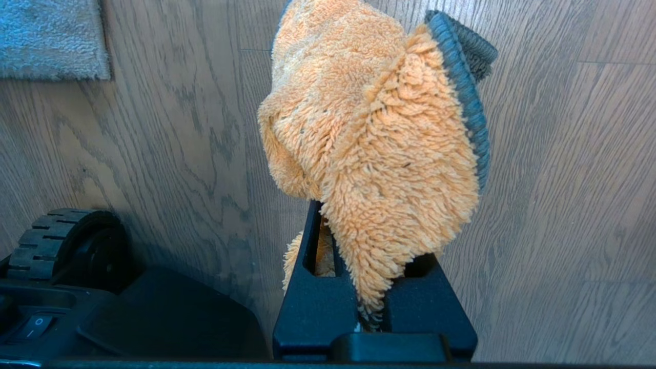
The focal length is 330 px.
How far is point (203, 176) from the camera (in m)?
0.447
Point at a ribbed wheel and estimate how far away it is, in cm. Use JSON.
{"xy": [48, 241], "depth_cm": 37.2}
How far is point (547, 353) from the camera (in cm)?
57.7
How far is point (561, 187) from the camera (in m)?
0.444
